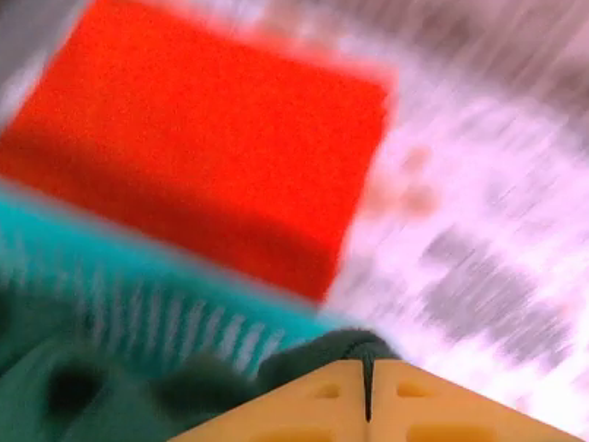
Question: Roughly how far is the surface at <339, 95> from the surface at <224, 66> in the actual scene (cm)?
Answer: ~9.2 centimeters.

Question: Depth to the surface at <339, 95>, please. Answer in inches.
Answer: ~17.3 inches.

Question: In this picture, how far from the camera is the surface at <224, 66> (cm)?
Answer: ~43.9 centimeters.

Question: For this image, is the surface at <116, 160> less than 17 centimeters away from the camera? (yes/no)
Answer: No.

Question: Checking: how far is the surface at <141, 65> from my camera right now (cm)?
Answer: ~43.0 centimeters.

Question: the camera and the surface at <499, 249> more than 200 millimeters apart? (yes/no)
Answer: Yes.

